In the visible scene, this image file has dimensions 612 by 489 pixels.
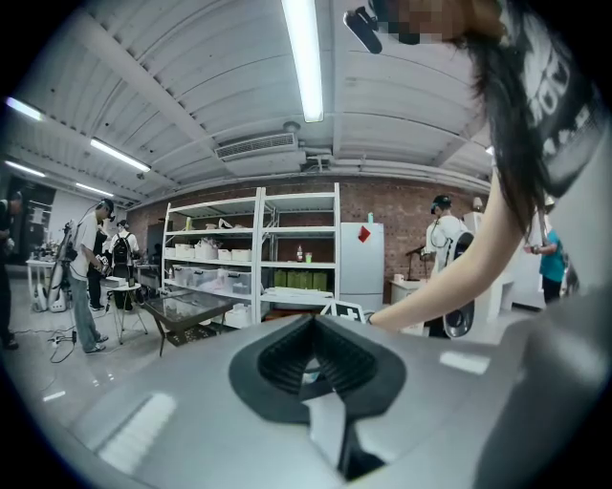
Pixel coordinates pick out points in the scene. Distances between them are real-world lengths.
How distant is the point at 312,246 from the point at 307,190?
1.046 meters

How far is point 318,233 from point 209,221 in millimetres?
2400

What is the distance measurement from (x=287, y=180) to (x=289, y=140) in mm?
870

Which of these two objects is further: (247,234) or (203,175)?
(203,175)

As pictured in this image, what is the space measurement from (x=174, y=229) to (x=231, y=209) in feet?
5.341

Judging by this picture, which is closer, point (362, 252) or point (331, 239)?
point (362, 252)

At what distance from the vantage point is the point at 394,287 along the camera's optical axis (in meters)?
2.051

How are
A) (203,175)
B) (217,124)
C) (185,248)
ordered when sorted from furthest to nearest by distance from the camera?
1. (203,175)
2. (185,248)
3. (217,124)

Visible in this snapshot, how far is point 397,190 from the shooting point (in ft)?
7.669

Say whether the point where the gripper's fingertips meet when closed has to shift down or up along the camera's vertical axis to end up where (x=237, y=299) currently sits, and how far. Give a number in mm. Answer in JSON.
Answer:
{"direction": "down", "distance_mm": 786}

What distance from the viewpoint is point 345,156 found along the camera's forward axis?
2420 mm

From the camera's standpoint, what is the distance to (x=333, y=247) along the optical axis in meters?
2.322

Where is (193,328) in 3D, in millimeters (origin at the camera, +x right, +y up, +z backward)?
(-1284, -949, -1227)

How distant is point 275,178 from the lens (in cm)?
256.1

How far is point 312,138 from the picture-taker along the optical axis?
2029mm

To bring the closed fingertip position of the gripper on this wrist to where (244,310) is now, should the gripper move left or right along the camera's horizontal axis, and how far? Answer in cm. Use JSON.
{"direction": "left", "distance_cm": 86.8}

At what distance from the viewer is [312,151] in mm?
2055

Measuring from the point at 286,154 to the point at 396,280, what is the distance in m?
2.636

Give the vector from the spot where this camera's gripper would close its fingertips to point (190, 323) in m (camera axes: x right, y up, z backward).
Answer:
(-0.846, -0.517, -0.673)

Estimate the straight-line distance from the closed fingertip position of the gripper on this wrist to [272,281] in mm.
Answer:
2360

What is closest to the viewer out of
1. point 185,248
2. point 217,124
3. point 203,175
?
point 217,124

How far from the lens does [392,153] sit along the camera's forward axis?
217.8 centimetres

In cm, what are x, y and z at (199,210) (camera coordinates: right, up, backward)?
(-201.0, 61.2, -226.4)

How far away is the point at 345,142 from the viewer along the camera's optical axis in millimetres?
2073

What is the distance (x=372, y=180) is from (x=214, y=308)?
296.4 centimetres

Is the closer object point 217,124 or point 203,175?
point 217,124

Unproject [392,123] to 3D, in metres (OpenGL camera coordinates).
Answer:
(1.214, 1.737, -1.547)
